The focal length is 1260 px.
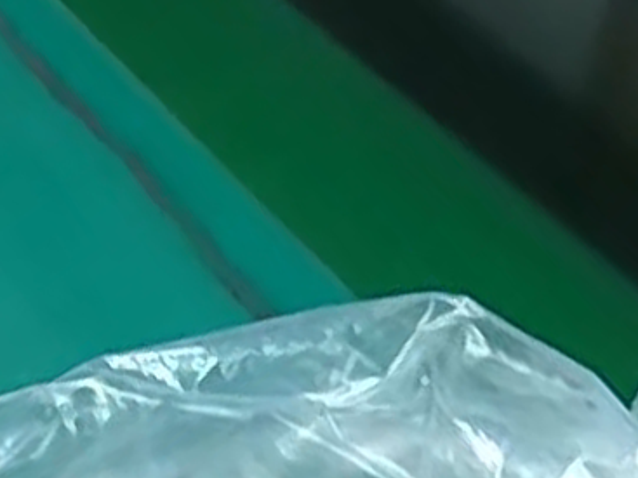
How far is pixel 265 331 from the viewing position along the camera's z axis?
1.146 feet

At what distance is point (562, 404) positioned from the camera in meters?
0.367

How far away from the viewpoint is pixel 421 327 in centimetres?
36.1

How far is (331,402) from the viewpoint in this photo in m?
0.351

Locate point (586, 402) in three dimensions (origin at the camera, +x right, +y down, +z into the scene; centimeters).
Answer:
(7.5, 4.6, 37.2)

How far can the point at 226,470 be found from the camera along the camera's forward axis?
376 millimetres

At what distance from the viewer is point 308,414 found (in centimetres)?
35.1

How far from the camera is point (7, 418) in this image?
32.2cm

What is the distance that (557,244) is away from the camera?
1260 millimetres

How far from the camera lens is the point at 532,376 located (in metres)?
0.363

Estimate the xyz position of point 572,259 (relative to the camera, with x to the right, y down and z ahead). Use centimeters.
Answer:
(24.5, 1.9, 126.6)
